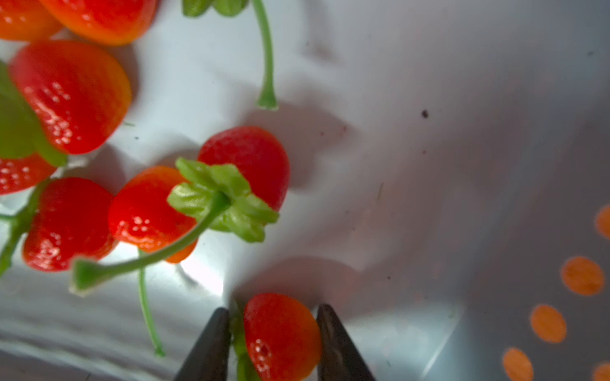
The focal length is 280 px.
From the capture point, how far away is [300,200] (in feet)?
0.292

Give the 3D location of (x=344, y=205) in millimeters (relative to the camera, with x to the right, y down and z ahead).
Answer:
(12, 4, 90)

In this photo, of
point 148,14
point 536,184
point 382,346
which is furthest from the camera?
point 382,346

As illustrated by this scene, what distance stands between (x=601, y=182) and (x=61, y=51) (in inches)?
5.30

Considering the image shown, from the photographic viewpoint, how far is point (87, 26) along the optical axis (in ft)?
0.194

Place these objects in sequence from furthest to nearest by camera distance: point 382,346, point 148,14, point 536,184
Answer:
point 382,346
point 536,184
point 148,14

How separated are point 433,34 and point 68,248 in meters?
0.116

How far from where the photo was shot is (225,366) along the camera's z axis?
0.089 metres

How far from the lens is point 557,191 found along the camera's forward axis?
0.083m

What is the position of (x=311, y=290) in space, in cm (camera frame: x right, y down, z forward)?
(0.2, 3.2, 10.1)

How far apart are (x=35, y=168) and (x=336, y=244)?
91 millimetres

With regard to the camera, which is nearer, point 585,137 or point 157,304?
point 585,137

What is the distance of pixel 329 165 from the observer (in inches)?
3.36

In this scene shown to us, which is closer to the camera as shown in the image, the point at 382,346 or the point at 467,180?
the point at 467,180

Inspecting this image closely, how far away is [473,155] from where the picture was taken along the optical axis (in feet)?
0.282

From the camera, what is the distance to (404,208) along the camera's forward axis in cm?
9.1

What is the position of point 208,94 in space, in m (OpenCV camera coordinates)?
(-0.028, -0.026, 0.076)

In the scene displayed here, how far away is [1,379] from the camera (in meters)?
0.102

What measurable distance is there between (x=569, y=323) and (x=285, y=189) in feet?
0.239

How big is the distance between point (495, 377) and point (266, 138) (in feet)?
0.293

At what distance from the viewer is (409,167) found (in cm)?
8.7
